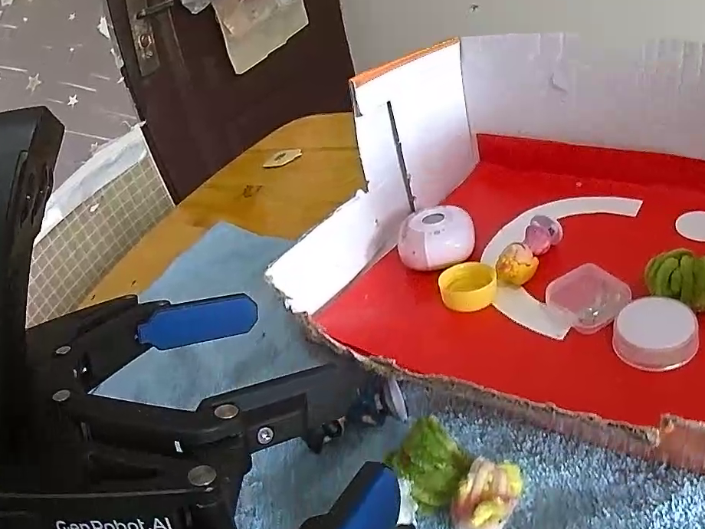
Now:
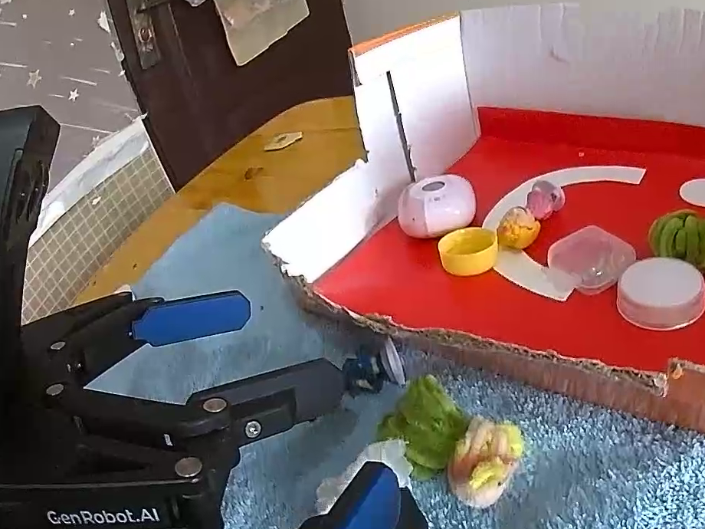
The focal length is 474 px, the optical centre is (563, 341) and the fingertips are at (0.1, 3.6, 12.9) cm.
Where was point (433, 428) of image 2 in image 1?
[436, 468]
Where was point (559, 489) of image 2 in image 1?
[556, 527]
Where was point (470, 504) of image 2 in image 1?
out of view
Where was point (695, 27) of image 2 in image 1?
[694, 60]
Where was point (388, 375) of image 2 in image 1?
[390, 411]
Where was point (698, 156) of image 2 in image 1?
[694, 188]
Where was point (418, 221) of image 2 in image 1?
[417, 254]
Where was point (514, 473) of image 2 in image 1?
[514, 510]
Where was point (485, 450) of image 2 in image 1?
[486, 490]
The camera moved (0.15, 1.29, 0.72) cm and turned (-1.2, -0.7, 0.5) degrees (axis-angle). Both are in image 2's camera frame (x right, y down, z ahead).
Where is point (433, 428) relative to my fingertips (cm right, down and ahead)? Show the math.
In image 1: (436, 468)
Lens distortion: too large to triangulate
Depth by eye ≈ 15.7 cm
Right of the camera ≈ -4.5 cm
Down from the camera ≈ 3.0 cm
From the fingertips = (right, down, depth) - fingertips = (-4.5, 3.0, 15.7) - (0.1, 3.6, 12.9) = (-4.6, -0.6, 2.8) cm
Between the fingers? no
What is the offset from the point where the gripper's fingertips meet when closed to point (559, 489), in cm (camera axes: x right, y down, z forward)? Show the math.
In image 1: (556, 527)
Lens distortion: too large to triangulate
Depth by eye ≈ 15.9 cm
Right of the camera = (x - centre x) * depth / focal length = (559 - 563) * 15.9 / 474 = -0.1 cm
Down from the camera = (y - centre y) * depth / focal length = (489 - 341) * 15.9 / 474 = 5.0 cm
From the fingertips = (right, down, depth) - fingertips = (-0.1, 5.0, 15.9) - (0.1, 3.6, 12.9) = (-0.2, 1.4, 3.0) cm
Between the fingers? no
